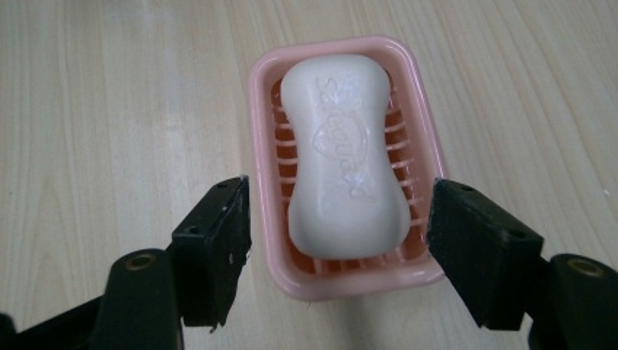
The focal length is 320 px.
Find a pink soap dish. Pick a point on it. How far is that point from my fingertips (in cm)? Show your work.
Where the fingertips would meet: at (333, 193), depth: about 11.2 cm
Pink soap dish: at (312, 279), depth: about 13.3 cm
Ahead = object depth - fingertip depth = 13.3 - 11.2 = 2.1 cm
Right of the fingertips: about -0.7 cm
Down from the fingertips: about 3.7 cm
Total distance = sqrt(ahead^2 + right^2 + down^2) = sqrt(2.1^2 + (-0.7)^2 + 3.7^2) = 4.3 cm
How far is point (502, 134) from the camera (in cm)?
17.9
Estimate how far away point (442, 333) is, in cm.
15.4
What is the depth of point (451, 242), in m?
0.09
